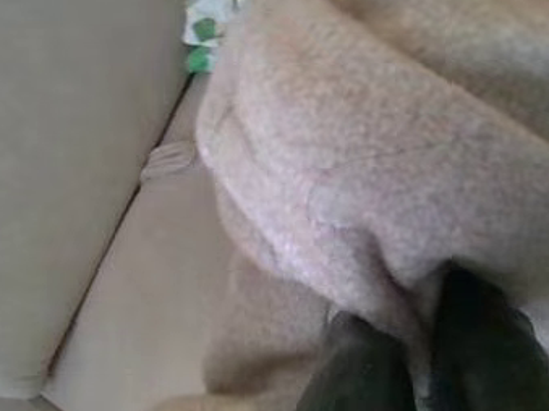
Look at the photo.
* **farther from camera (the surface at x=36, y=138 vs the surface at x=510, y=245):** the surface at x=36, y=138
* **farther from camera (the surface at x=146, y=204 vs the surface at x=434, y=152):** the surface at x=146, y=204
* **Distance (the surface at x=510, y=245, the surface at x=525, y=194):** 0.6 centimetres
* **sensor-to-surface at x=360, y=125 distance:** 6.9 centimetres
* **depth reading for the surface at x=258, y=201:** 8.3 centimetres
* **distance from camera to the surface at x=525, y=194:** 6.8 centimetres
